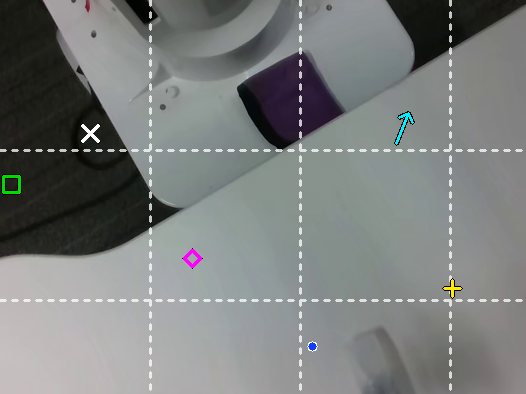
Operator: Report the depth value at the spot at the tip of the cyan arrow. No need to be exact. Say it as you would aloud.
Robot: Twenty-five centimetres
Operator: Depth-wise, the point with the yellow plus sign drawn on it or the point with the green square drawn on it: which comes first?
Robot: The point with the yellow plus sign drawn on it
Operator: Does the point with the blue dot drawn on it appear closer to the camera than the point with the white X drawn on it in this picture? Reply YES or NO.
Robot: YES
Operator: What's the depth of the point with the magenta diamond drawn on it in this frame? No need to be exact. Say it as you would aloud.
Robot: Twenty-six centimetres
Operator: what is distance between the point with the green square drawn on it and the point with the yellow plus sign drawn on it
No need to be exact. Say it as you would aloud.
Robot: One hundred three centimetres
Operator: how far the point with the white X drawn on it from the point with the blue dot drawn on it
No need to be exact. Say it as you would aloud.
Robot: Ninety-five centimetres
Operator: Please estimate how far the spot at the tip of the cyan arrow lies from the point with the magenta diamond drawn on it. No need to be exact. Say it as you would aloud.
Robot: Eleven centimetres
